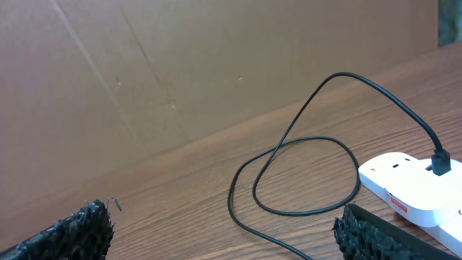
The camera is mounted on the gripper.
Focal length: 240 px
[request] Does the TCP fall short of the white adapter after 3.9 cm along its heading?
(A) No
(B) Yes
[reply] (B)
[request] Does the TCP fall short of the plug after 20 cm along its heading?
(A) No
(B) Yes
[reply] (A)
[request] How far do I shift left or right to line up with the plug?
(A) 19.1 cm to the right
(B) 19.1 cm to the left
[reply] (A)
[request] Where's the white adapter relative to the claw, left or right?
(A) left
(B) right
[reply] (B)
